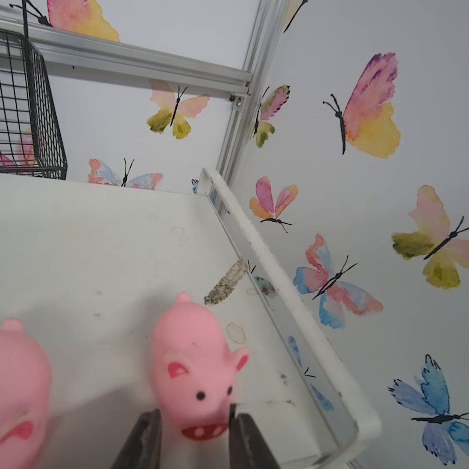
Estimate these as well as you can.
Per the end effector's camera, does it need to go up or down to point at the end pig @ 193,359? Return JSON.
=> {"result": "up"}
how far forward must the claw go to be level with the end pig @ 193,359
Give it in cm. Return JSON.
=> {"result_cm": 0.8}
